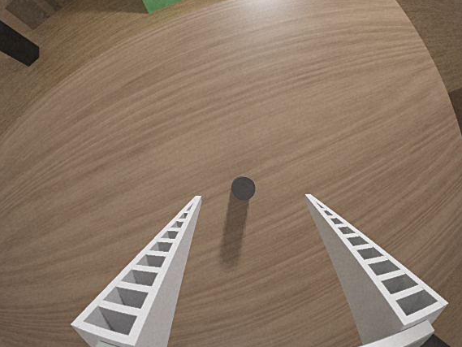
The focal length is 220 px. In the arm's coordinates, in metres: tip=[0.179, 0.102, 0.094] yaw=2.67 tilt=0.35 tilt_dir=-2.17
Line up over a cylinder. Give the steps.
Cylinder: at (243, 188)
Going straight down, the gripper lands at: (248, 192)
Error right in the image ≈ -0.005 m
Error up in the image ≈ 0.004 m
Image right, in the arm's axes = (cos(yaw), sin(yaw)) = (cos(2.67), sin(2.67)) = (-0.891, 0.454)
Image up, in the arm's axes = (-sin(yaw), cos(yaw)) = (-0.454, -0.891)
Move = error right * image right + error up * image up = -0.005 * (-0.891, 0.454) + 0.004 * (-0.454, -0.891) = (0.003, -0.006) m
Goal = tip + move = (0.179, 0.102) + (0.003, -0.006) = (0.182, 0.096) m
Length of the move = sqrt(0.003^2 + (-0.006)^2) = 0.007 m
Lined up before the move (within 0.02 m)? 0.007 < 0.02, so yes
